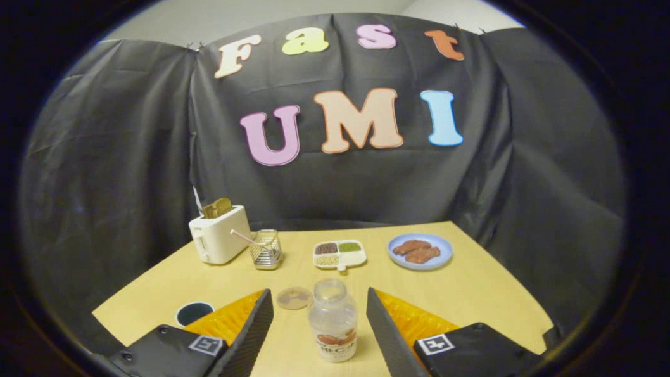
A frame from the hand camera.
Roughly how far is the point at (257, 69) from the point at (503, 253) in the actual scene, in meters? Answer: ~1.608 meters
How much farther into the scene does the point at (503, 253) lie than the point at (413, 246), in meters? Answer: ~0.136 meters
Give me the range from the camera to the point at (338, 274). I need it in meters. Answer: ~0.500 meters
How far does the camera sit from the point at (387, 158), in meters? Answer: ~0.860 meters
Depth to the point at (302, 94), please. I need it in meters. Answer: ~0.852 meters
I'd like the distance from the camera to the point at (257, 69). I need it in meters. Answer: ~0.856 meters
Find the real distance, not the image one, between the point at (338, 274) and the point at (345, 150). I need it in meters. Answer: ~0.584 meters
